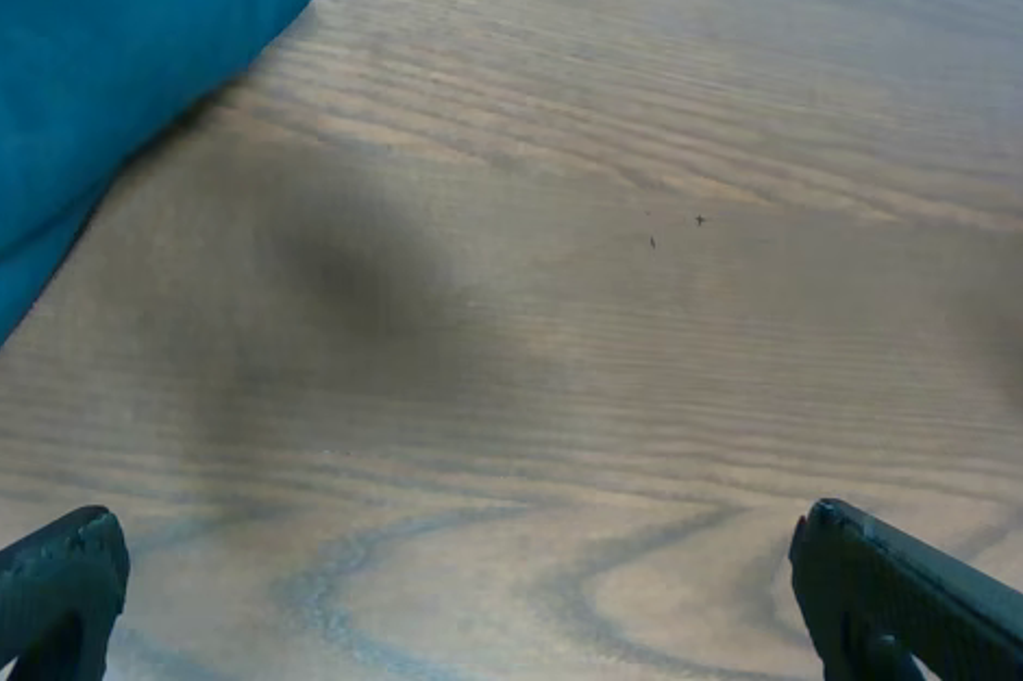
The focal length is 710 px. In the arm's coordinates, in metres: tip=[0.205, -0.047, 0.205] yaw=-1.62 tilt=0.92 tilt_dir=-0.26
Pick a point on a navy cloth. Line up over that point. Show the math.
Navy cloth: at (1, 31)
Where the gripper would land: (313, 592)
Gap right in the image ≈ -0.140 m
Gap up in the image ≈ 0.188 m
Image right, in the arm's axes = (cos(yaw), sin(yaw)) = (cos(-1.62), sin(-1.62)) = (-0.049, -0.999)
Image up, in the arm's axes = (-sin(yaw), cos(yaw)) = (0.999, -0.049)
Move = gap right × image right + gap up × image up = -0.140 × (-0.049, -0.999) + 0.188 × (0.999, -0.049) = (0.195, 0.131) m
New position = tip + move = (0.205, -0.047) + (0.195, 0.131) = (0.400, 0.084) m
Length of the move = √(0.195² + 0.131²) = 0.235 m
Lined up before the move (within 0.02 m)? 0.235 ≥ 0.02, so no
